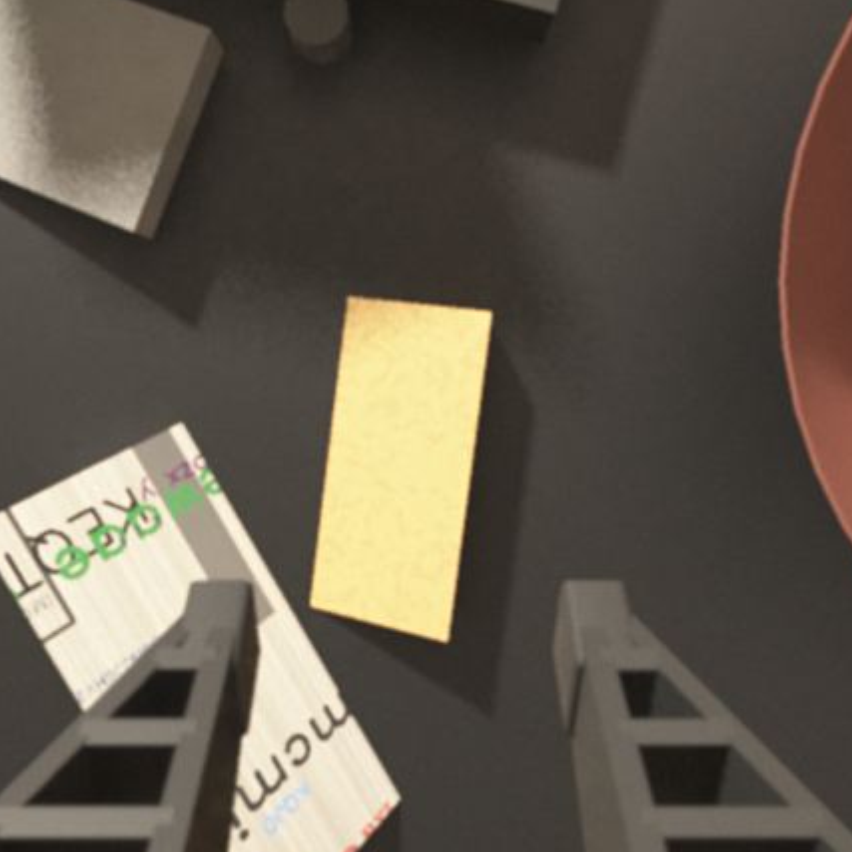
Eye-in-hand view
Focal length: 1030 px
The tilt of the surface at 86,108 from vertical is 76 deg.
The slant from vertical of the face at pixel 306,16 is 90 deg.
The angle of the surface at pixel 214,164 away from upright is 90 deg.
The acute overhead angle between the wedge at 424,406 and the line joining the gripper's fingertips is 83 deg.
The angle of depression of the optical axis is 86 deg.
